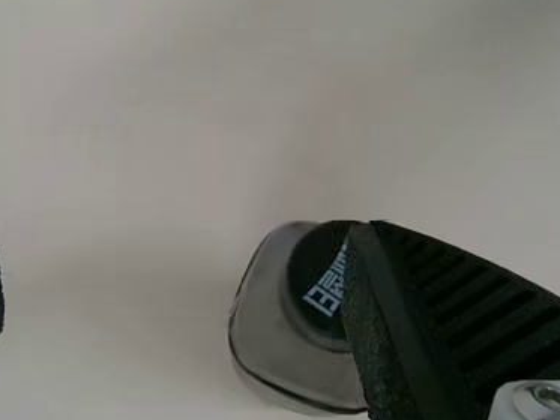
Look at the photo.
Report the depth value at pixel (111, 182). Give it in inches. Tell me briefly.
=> Depth: 14.3 inches.
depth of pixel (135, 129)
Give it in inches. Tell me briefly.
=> About 14.8 inches.
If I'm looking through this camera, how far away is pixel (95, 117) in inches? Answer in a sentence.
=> The camera is 14.8 inches from pixel (95, 117).
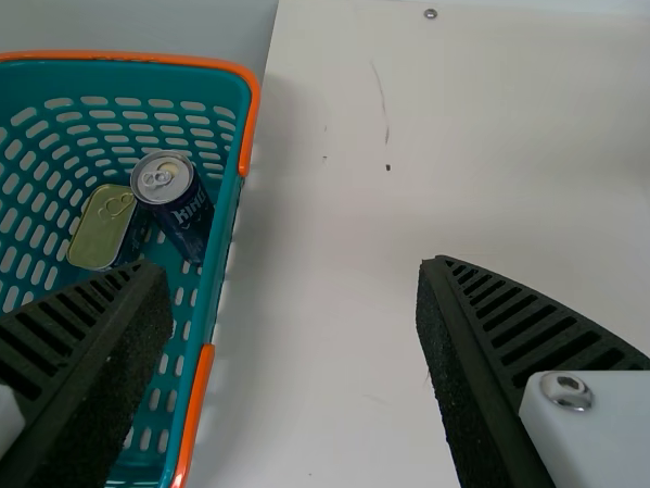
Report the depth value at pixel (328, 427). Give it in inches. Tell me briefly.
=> Depth: 11.8 inches.
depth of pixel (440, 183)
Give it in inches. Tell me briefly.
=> About 14.8 inches.
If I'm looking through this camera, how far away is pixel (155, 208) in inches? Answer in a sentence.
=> The camera is 14.1 inches from pixel (155, 208).
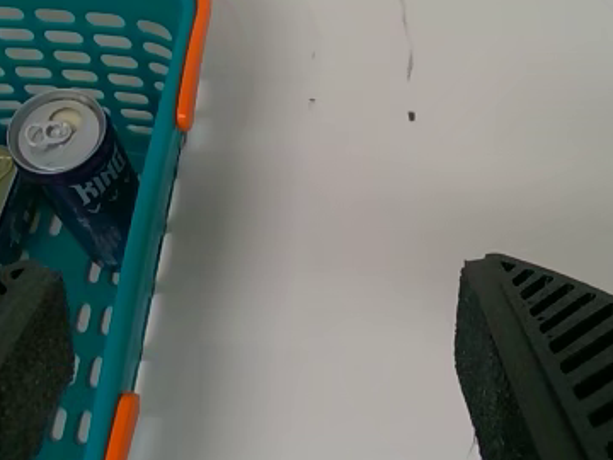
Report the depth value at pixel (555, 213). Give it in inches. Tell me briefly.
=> Depth: 14.1 inches.
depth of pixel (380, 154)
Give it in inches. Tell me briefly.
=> About 14.7 inches.
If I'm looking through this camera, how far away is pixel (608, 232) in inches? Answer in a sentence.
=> The camera is 13.9 inches from pixel (608, 232).
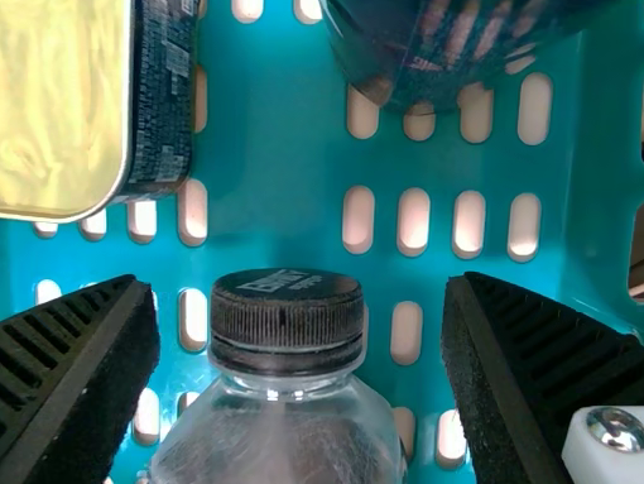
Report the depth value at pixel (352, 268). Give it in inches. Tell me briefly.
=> Depth: 6.6 inches.
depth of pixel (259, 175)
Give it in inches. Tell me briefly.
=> About 6.5 inches.
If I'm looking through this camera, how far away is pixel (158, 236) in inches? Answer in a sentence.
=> The camera is 6.7 inches from pixel (158, 236).
